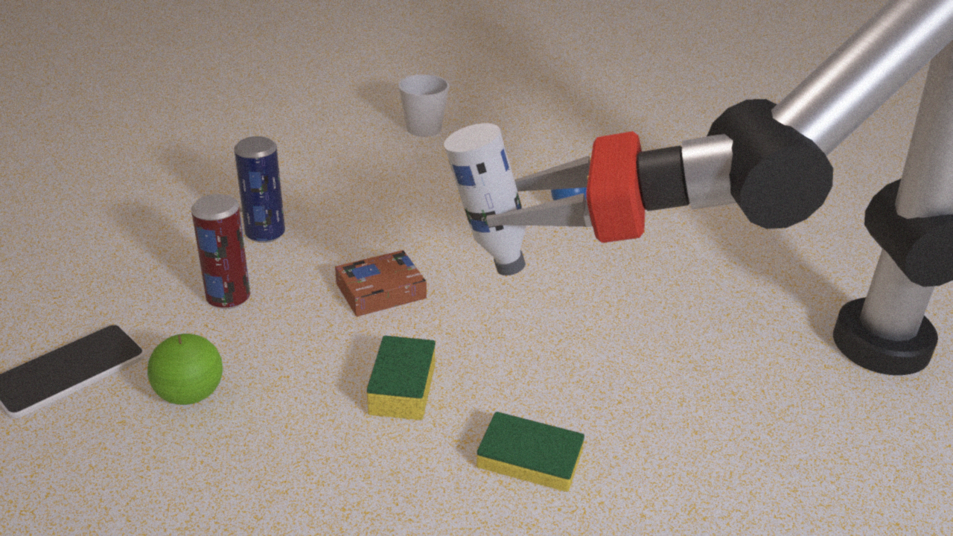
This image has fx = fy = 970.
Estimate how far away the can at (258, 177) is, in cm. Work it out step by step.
Real size ~ 14.0 cm
Edges: (253, 136), (267, 242)
Size in pixels = sqrt((267 - 253)**2 + (242 - 136)**2) = 107 px
Depth = focal length * real size / size in pixels = 970 * 14.0 / 107 = 126.9 cm
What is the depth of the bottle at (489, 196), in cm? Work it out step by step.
Real size ~ 15.6 cm
Edges: (468, 126), (513, 274)
Size in pixels = sqrt((513 - 468)**2 + (274 - 126)**2) = 155 px
Depth = focal length * real size / size in pixels = 970 * 15.6 / 155 = 97.6 cm
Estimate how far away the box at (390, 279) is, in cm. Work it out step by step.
Real size ~ 9.7 cm
Edges: (342, 292), (419, 272)
Size in pixels = sqrt((419 - 342)**2 + (292 - 272)**2) = 80 px
Depth = focal length * real size / size in pixels = 970 * 9.7 / 80 = 117.6 cm
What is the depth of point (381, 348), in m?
1.048
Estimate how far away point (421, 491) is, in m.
0.934
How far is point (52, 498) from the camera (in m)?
0.914
